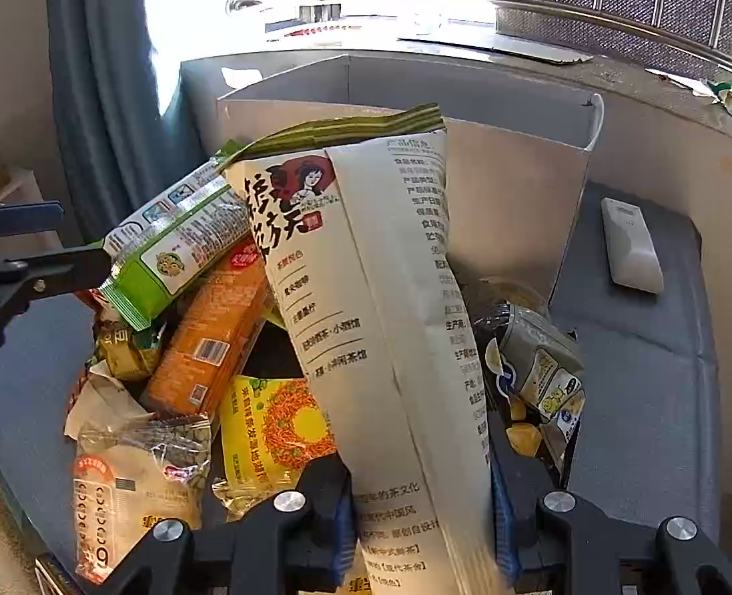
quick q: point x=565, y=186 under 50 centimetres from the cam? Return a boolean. True
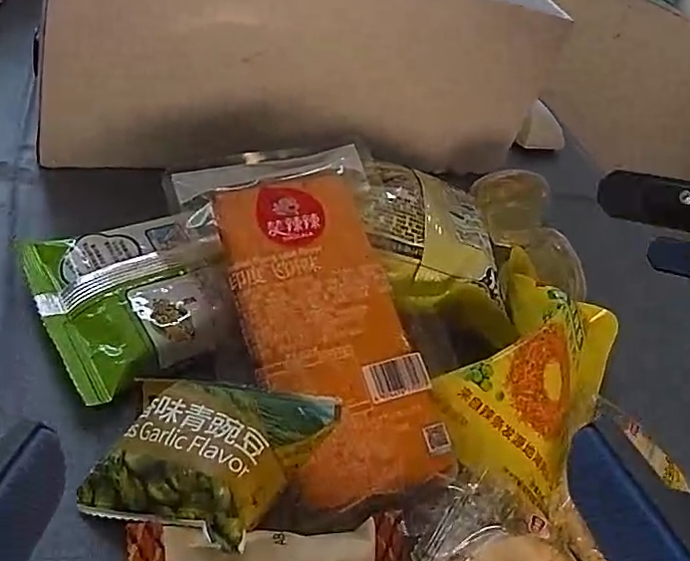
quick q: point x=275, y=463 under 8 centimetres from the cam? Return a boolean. False
